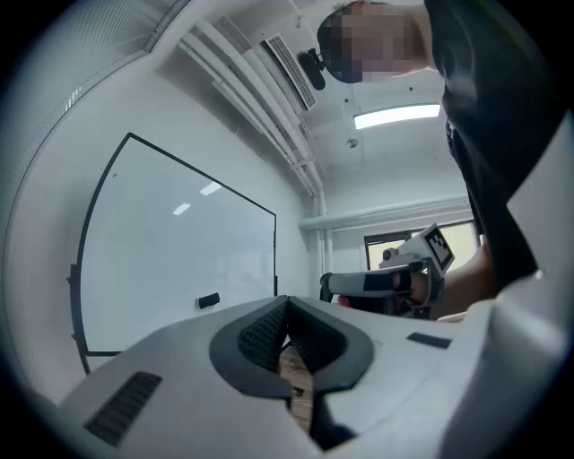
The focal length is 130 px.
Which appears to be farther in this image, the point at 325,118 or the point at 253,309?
the point at 325,118

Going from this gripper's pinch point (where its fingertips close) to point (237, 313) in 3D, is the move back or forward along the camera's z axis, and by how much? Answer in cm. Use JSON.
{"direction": "back", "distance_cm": 3.3}

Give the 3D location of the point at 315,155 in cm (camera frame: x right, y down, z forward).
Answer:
(52.2, -136.7, 226.4)

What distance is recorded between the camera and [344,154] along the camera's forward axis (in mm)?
2531

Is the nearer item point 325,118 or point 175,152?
point 175,152

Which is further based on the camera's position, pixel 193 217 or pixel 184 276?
pixel 193 217

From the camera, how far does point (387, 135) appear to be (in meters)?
1.930

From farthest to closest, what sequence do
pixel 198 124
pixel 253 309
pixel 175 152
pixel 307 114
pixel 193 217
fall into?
pixel 307 114 → pixel 198 124 → pixel 175 152 → pixel 193 217 → pixel 253 309

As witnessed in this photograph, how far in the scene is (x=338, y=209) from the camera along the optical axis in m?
2.667

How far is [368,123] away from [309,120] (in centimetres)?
95.8

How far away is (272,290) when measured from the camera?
3.668ft

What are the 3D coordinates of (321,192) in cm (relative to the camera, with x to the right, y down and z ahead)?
(68.6, -74.8, 256.9)

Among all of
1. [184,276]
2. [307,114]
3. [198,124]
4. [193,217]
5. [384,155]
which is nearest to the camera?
[184,276]

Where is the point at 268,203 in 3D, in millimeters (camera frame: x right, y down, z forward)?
(-249, -375, 1836)

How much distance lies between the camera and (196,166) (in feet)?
3.062

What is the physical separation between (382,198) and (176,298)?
10.583 ft

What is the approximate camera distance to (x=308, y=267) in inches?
109.51

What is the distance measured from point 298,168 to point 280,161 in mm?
445

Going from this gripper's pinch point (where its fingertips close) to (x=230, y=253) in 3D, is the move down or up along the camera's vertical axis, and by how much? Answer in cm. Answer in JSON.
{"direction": "down", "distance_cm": 9.2}

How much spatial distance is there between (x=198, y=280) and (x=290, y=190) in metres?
2.260

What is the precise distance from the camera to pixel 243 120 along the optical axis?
151.7 cm

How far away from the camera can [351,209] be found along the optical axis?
2570mm

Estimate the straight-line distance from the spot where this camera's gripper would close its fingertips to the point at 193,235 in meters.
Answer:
0.695

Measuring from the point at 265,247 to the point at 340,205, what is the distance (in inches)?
83.65

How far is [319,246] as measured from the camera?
262.3cm

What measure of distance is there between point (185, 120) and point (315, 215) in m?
2.525

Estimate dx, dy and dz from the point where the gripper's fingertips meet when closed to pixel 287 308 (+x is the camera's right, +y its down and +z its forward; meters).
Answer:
(-0.007, 0.009, -0.011)
